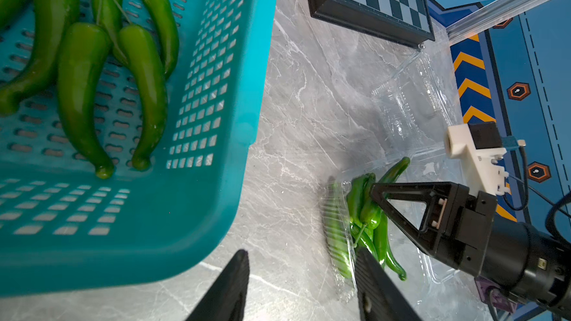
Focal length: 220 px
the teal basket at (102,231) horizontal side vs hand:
left
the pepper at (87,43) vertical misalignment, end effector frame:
up by 7.5 cm
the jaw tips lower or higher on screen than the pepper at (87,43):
lower
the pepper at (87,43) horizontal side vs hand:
left
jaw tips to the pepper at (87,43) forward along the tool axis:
9.5 cm
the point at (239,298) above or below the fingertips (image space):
below
